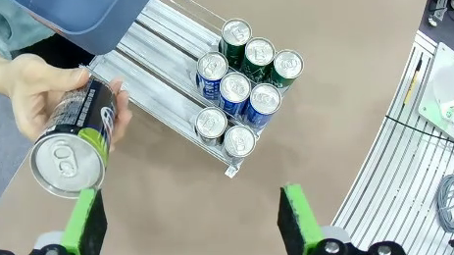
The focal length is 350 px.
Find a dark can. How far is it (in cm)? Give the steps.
Position in the image: (235, 29)
Edges: (220, 37), (244, 46)
Apparent span = sqrt((244 - 220)**2 + (46 - 37)**2) = 26 px
True span ~ 4.3 cm
Depth = focal length * true span / apparent span = 350 * 4.3 / 26 = 57.9 cm
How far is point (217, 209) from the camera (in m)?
0.65
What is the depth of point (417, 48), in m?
0.88
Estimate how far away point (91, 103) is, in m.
0.27
